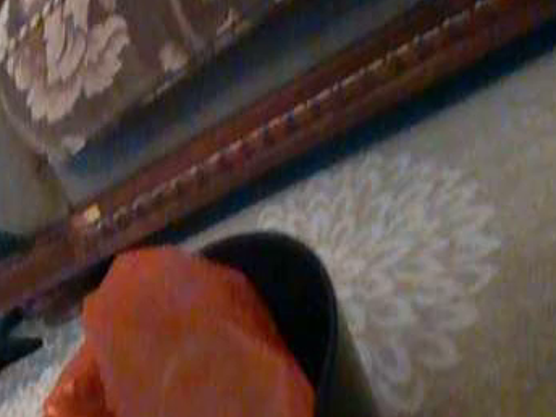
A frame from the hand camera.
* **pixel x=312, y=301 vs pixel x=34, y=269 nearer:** Pixel x=312, y=301
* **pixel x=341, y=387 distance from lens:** 295 millimetres
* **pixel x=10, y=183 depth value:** 885 millimetres
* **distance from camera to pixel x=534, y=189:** 706 millimetres
